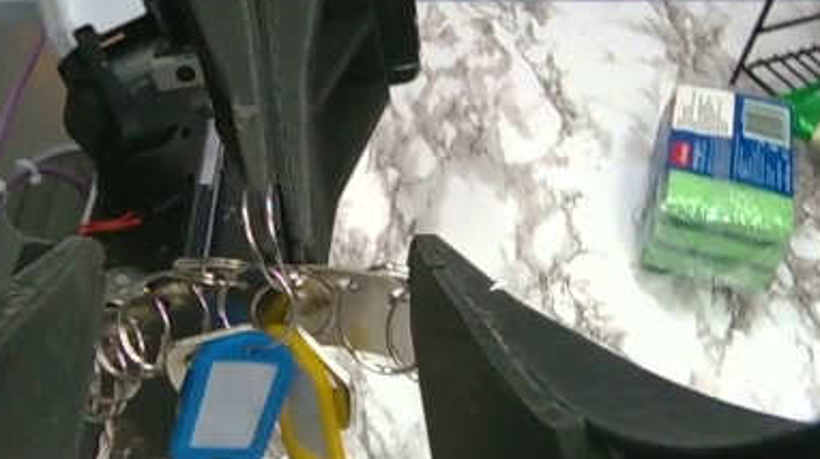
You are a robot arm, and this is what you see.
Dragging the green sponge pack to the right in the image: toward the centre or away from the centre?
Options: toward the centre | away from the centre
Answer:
away from the centre
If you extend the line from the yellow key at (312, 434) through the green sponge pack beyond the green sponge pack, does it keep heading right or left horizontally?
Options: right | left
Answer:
right
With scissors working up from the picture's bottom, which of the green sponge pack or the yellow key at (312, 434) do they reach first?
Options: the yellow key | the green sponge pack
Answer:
the yellow key
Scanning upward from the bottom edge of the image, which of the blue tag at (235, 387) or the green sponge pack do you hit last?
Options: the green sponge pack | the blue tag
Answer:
the green sponge pack
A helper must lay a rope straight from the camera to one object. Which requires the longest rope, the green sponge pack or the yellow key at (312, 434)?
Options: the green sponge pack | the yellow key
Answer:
the green sponge pack
